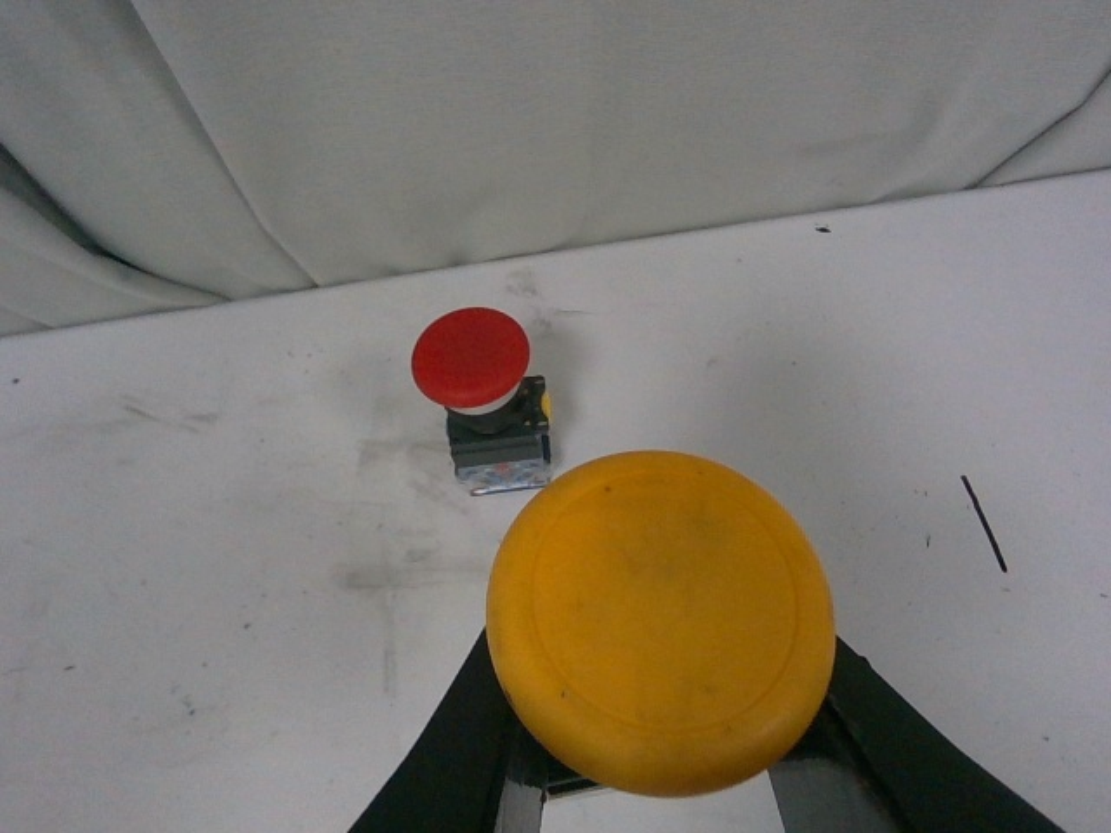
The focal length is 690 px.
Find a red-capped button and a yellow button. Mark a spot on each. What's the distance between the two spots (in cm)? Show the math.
Red-capped button: at (473, 351), depth ≈ 21.5 cm
Yellow button: at (662, 611), depth ≈ 6.8 cm
Offset in the image plane ≈ 5.5 cm
Depth offset = 21.5 − 6.8 = 14.7 cm
Distance = √(offset in the image plane² + depth offset²) = √(5.5² + 14.7²) = 15.7 cm
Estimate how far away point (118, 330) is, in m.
0.336
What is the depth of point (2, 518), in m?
0.289
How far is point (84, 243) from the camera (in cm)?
27.1
